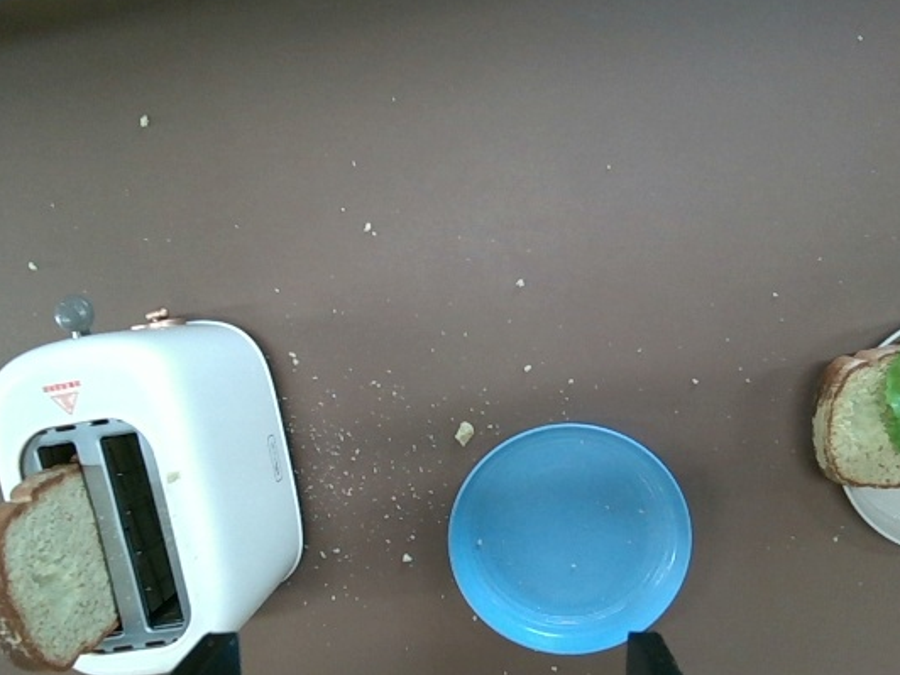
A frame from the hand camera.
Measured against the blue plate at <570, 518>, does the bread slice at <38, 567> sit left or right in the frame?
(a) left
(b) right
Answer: a
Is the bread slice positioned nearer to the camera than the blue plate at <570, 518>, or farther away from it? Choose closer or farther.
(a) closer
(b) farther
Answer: a
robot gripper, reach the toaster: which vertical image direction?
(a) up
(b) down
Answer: a
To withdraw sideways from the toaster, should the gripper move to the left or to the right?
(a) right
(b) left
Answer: a
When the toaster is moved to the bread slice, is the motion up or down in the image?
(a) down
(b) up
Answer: a
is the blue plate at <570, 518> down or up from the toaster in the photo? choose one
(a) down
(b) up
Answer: a
